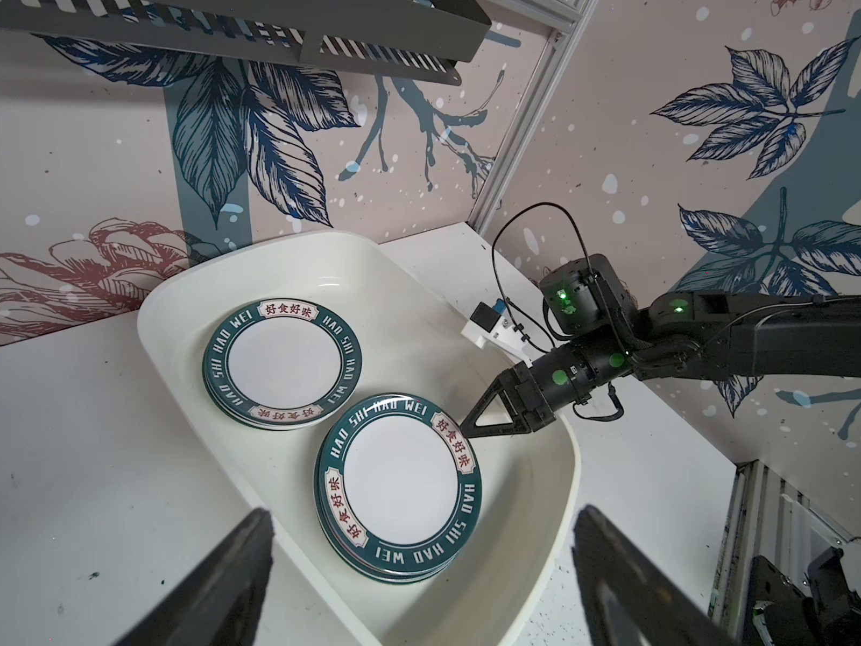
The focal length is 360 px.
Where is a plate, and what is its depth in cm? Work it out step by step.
Pixel: (282, 362)
Edge pixels: (203, 364), (361, 364)
Apparent size = 361 - 203 = 158 px
Real size: about 18.2 cm
Distance = focal length * real size / apparent size = 360 * 18.2 / 158 = 41.5 cm
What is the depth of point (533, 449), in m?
0.474
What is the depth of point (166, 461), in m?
0.362
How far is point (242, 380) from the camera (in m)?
0.423
